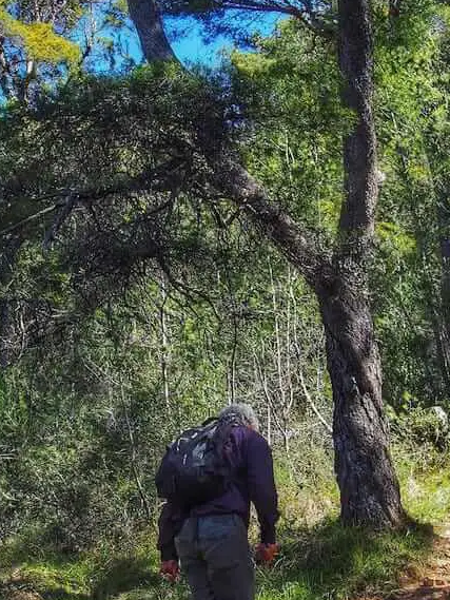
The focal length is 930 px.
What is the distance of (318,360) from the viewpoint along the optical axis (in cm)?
1165

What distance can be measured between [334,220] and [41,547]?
15.5 feet

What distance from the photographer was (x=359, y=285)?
8555 millimetres

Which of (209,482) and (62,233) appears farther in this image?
(62,233)

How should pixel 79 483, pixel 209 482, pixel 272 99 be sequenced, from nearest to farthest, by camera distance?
1. pixel 209 482
2. pixel 272 99
3. pixel 79 483

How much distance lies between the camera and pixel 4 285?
24.2 ft

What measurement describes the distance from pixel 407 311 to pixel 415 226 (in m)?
1.41

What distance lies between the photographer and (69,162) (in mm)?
7811

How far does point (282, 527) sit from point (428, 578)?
191 cm

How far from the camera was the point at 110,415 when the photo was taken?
33.2ft

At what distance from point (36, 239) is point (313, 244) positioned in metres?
2.52

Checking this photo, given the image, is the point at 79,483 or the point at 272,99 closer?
the point at 272,99

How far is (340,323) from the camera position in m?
8.54

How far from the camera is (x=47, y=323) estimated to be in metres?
7.99

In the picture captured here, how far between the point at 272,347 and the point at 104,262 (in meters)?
3.71

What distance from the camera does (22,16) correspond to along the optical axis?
683 inches

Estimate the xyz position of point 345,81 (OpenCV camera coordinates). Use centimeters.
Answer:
(109, -197, 863)

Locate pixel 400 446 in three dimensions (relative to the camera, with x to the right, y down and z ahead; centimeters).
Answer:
(218, 181, 1141)

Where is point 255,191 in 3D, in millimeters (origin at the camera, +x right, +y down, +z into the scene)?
(266, -944, 8234)

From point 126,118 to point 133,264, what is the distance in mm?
1245

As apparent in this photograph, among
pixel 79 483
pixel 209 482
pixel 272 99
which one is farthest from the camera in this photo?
pixel 79 483

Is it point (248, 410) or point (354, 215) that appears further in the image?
point (354, 215)

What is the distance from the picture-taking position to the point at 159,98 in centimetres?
753
